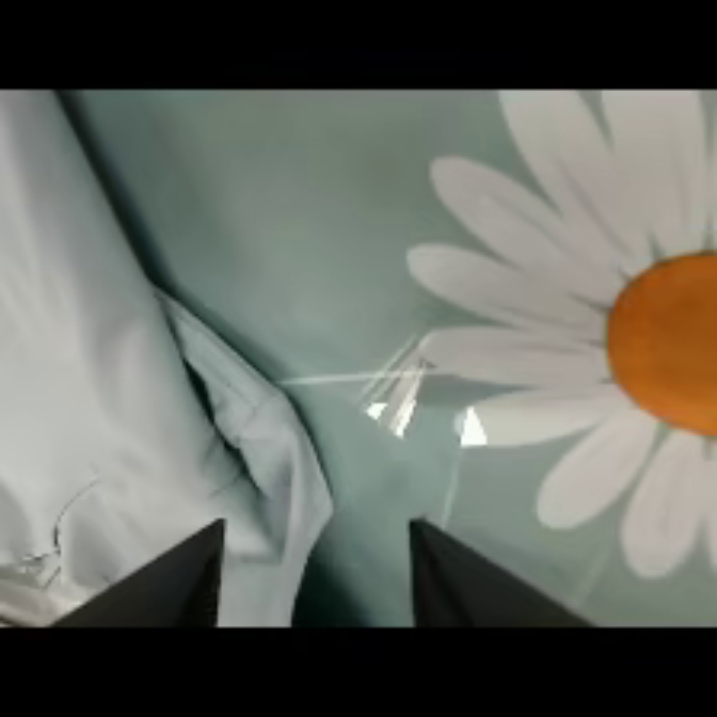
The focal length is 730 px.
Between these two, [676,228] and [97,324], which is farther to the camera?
[97,324]

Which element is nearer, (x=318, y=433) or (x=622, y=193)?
(x=622, y=193)

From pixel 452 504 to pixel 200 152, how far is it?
0.381ft

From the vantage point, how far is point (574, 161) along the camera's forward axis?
13.4 cm

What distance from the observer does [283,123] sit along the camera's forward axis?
16.4cm

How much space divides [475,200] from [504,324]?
0.03 meters

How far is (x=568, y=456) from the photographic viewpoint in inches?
6.82

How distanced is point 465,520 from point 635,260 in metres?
0.09

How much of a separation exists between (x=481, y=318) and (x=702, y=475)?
0.186 feet

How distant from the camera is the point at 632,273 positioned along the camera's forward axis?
0.14 metres

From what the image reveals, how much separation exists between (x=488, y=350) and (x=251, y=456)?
92mm

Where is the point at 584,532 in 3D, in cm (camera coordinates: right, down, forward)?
(6.9, 3.4, 18.6)

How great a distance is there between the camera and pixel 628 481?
0.550 feet

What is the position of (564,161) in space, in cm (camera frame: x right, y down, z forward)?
(4.7, -4.4, 13.5)

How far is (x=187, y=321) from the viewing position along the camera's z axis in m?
0.22

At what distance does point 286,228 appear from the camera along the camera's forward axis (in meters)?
0.18

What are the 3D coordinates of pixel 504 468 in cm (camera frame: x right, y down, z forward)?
(5.0, 1.8, 18.8)

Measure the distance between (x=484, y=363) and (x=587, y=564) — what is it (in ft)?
0.21

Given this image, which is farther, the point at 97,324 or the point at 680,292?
the point at 97,324

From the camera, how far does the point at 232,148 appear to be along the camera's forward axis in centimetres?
17.5

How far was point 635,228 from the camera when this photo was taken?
135 mm
